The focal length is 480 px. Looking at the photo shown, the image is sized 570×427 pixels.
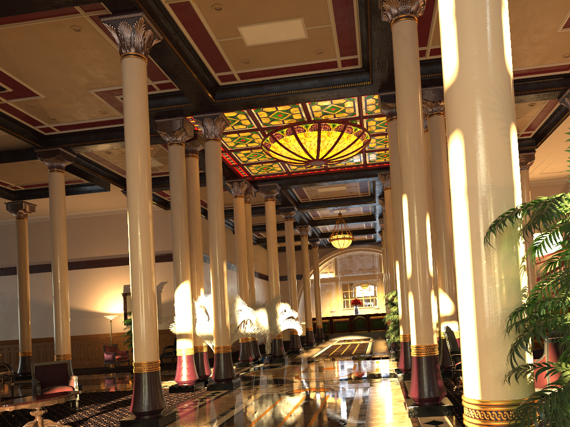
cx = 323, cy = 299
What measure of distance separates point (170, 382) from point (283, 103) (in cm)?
721

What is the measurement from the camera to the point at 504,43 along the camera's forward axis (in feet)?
7.98

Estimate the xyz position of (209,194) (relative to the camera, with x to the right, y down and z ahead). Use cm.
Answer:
(-246, -225, 1037)

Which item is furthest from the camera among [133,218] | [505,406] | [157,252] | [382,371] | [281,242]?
[281,242]

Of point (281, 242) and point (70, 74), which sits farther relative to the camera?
point (281, 242)

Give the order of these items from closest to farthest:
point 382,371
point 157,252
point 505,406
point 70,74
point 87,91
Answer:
point 505,406 < point 70,74 < point 87,91 < point 382,371 < point 157,252

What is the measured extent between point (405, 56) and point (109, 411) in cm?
731

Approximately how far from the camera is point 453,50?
2474mm

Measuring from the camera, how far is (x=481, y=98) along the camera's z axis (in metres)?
2.40

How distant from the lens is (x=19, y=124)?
10.8 meters

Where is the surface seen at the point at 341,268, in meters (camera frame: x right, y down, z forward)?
(1.18, -2.07, 31.94)

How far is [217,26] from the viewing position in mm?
7845

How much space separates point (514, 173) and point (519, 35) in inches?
313

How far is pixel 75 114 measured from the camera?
34.9ft

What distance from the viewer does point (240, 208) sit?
15238 mm

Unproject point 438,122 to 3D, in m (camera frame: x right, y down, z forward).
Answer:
(2.31, -3.61, 9.85)

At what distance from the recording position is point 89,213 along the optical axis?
1963 cm

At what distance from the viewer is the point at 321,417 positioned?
6663 millimetres

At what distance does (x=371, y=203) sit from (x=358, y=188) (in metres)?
1.63

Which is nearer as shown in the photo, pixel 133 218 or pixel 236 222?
pixel 133 218

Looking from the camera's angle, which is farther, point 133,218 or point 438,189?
point 438,189

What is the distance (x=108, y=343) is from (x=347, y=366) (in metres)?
11.1

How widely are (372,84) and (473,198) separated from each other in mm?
8098
